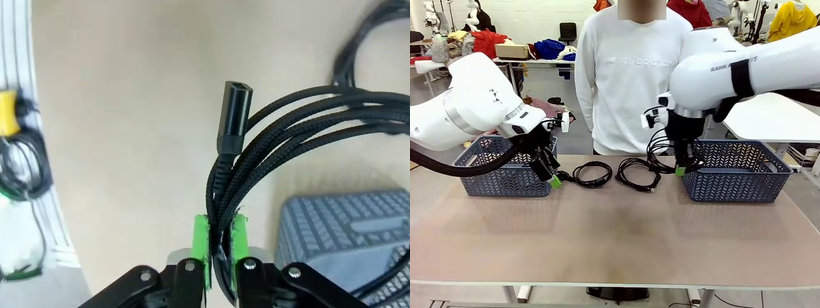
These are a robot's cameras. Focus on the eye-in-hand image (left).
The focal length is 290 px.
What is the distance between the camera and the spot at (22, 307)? 135.7 cm
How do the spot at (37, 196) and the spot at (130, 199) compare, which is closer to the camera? the spot at (130, 199)
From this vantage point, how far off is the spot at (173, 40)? 29.1 cm
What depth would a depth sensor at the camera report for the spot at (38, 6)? 27.5 cm
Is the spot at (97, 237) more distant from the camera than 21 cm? yes
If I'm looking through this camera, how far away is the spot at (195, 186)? 35.4 cm
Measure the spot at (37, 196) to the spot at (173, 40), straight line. 39.3 cm
